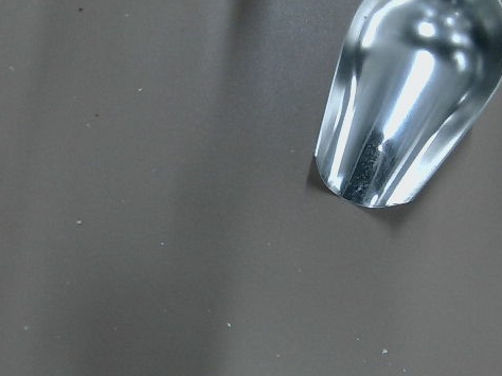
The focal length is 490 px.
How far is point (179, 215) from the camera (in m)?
0.32
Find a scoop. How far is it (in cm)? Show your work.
Pixel: (413, 94)
Edge pixels: (337, 64), (481, 111)
Size in the image = √((481 − 337)² + (111 − 64)²) = 151 px
Actual size ≈ 9.3 cm
Depth = focal length × actual size / size in the image = 490 × 9.3 / 151 = 30.2 cm
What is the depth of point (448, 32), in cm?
30.4
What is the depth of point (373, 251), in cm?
32.5
